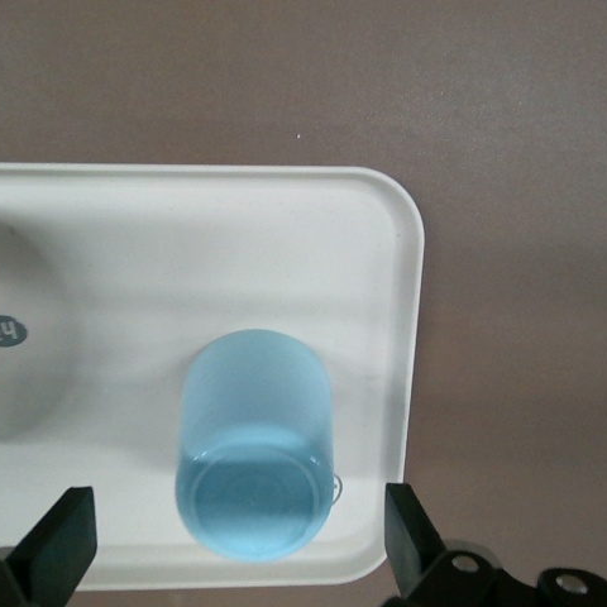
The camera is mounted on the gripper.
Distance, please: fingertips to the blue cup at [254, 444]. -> 1.8 centimetres
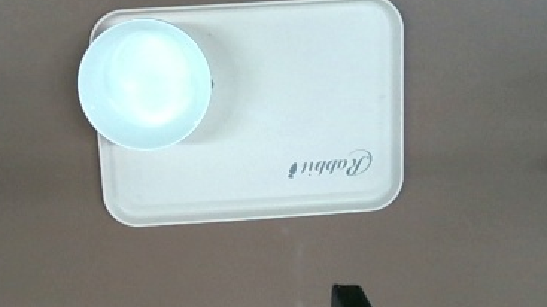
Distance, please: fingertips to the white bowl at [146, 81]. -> 39.3 centimetres
